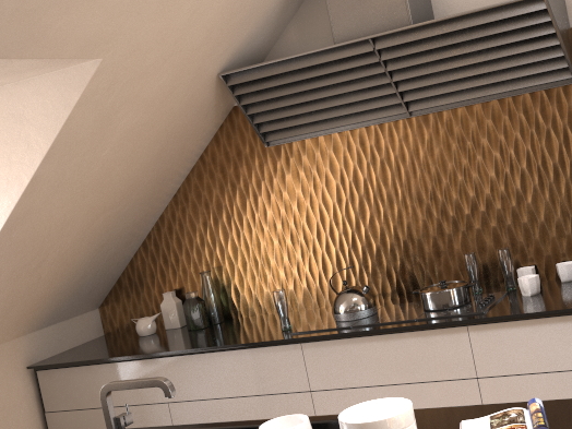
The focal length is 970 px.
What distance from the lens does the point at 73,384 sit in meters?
4.81

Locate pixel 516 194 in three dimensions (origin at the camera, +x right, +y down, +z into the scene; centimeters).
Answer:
(103, -9, 425)

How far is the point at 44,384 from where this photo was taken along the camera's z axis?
4899 mm

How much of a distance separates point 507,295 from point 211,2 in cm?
175

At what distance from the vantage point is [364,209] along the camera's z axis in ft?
15.1

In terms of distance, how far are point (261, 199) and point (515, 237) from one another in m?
1.30

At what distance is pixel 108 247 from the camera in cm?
494

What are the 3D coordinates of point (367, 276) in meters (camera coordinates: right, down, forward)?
(0.39, 0.30, 4.65)

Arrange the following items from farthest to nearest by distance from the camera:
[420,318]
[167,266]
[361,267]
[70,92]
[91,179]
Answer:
[167,266] → [361,267] → [91,179] → [420,318] → [70,92]

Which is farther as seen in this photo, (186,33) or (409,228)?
(409,228)

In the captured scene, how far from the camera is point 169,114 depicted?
4384mm

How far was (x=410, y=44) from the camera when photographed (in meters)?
4.09

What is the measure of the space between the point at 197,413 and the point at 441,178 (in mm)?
1555

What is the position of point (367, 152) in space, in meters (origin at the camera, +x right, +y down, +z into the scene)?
(0.39, -0.29, 4.56)

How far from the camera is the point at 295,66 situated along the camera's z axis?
4304 mm

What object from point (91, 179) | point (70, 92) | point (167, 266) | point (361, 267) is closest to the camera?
point (70, 92)

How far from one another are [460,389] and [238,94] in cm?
169

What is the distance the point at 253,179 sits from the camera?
4865 millimetres

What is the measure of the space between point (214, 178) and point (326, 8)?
1.06 m

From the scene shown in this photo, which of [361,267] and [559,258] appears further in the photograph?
[361,267]

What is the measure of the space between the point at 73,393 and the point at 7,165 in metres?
1.40

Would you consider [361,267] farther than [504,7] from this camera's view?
Yes

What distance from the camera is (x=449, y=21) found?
3.95 meters
